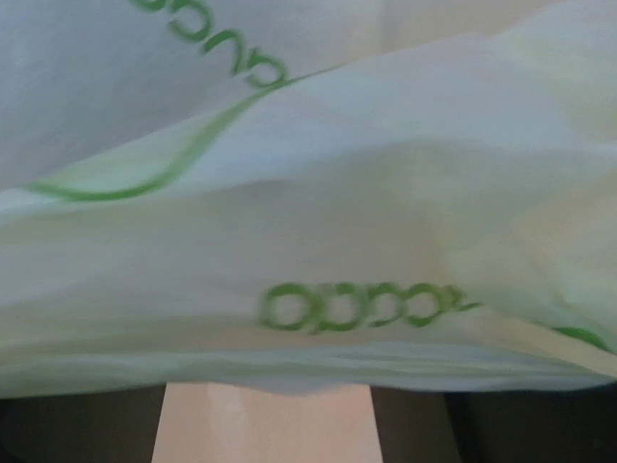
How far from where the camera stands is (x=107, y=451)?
0.290ft

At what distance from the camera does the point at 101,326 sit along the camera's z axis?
94mm

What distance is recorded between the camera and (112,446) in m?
0.091

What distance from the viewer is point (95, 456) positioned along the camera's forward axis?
8.3cm

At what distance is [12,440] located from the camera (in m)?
0.056

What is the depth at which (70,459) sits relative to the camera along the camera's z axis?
7.2 cm

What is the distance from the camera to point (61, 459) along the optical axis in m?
0.069

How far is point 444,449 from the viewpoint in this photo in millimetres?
82
